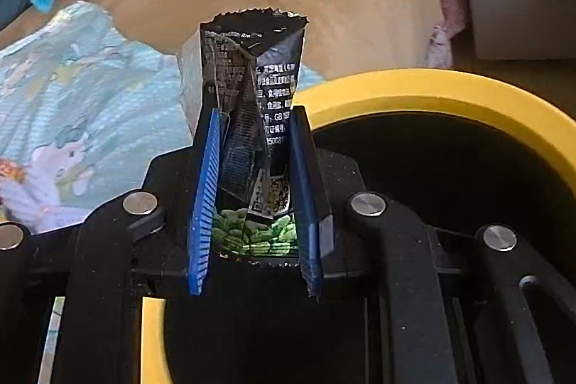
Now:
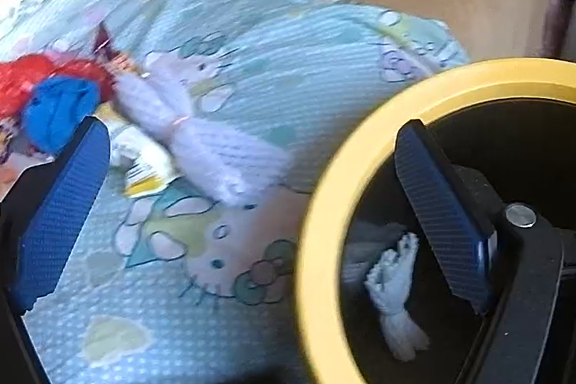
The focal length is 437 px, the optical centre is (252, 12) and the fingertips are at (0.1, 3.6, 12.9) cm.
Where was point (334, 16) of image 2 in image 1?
[169, 77]
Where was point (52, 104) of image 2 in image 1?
out of view
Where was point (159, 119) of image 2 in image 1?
[29, 214]
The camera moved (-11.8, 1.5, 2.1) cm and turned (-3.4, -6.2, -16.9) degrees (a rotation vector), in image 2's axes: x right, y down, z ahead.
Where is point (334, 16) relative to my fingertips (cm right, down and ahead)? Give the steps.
In image 1: (169, 77)
Lens distortion: small
Without the rotation = (169, 77) rotated by (3.4, 6.2, 16.9) degrees = (206, 31)
Parallax in x = 206 - 334 = -128 px
Pixels from centre = 206 - 252 = -46 px
Depth = (focal length * move right - pixels from centre * move ahead) / parallax = (437 * (-11.8) - (-46) * 2.1) / (-128) = (-5156.6 - (-96.6)) / (-128) = -5060 / (-128) = 39.5 cm
Right of the camera = (x - centre x) * depth / focal length = (334 - 252) * 39.5 / 437 = 7.4 cm
Down from the camera = (y - centre y) * depth / focal length = (16 - 12) * 39.5 / 437 = 0.4 cm
From the fingertips = (right, down, depth) - fingertips = (7.4, 0.4, 39.5) - (0.1, 3.6, 12.9) = (7.3, -3.2, 26.6) cm
Between the fingers? no
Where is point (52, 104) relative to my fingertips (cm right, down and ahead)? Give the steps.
In image 1: out of view, so can't triangulate
Depth: about 30.9 cm
Right of the camera: about -15.5 cm
Down from the camera: about 7.2 cm
From the fingertips = (right, down, depth) - fingertips = (-15.5, 7.2, 30.9) - (0.1, 3.6, 12.9) = (-15.6, 3.6, 18.0) cm
Between the fingers? no
